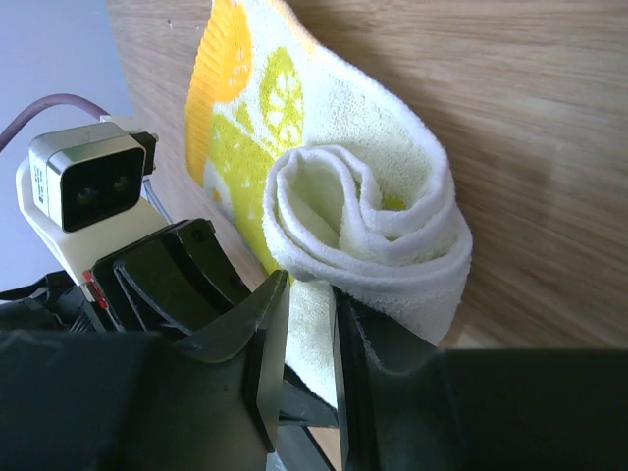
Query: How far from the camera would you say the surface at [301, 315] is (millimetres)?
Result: 145 millimetres.
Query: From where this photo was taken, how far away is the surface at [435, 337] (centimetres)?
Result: 11.0 centimetres.
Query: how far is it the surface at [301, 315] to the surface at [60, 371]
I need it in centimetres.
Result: 11.5 centimetres.
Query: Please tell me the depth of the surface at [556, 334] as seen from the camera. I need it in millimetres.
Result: 88 millimetres.
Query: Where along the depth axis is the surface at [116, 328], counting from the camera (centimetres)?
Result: 18.0 centimetres.
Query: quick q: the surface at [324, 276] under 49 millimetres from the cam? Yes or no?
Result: No.
